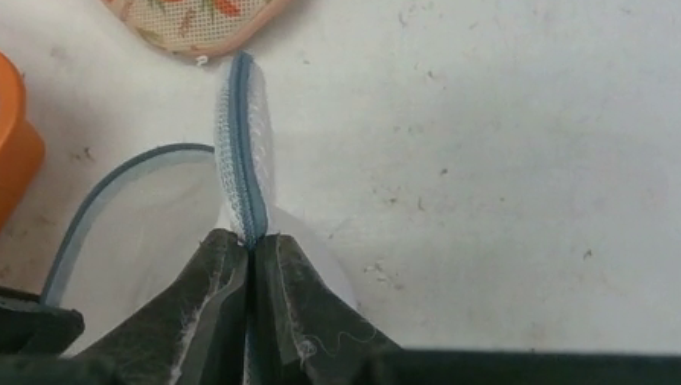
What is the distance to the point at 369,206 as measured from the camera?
0.47 metres

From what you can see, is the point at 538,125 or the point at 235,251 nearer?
the point at 235,251

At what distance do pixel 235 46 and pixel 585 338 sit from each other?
310 mm

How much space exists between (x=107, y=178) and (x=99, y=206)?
0.071ft

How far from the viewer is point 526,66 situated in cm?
49.0

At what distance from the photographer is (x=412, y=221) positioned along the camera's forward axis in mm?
469

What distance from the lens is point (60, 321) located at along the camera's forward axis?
1.070ft

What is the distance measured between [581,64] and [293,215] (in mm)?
231

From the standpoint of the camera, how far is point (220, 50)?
484 millimetres

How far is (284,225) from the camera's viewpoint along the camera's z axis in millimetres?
471

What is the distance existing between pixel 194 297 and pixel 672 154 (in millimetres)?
444

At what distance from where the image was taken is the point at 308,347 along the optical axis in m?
0.08

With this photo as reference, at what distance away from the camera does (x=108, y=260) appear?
0.47 meters

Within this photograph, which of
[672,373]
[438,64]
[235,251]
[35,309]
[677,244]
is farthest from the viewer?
[438,64]

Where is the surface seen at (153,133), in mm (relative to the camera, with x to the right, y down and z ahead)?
(-146, -46, 498)

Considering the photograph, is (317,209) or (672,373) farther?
(317,209)

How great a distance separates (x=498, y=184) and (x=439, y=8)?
0.467 feet

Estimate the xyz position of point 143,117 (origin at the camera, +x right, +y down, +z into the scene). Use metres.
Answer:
(-0.154, -0.058, 0.502)

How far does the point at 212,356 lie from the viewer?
7.5 centimetres

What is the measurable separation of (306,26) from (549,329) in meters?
0.28

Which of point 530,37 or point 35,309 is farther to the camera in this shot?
point 530,37

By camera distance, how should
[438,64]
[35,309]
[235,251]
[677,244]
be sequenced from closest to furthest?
[235,251] < [35,309] < [677,244] < [438,64]

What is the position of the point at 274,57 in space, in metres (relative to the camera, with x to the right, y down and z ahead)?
(-0.052, -0.105, 0.506)
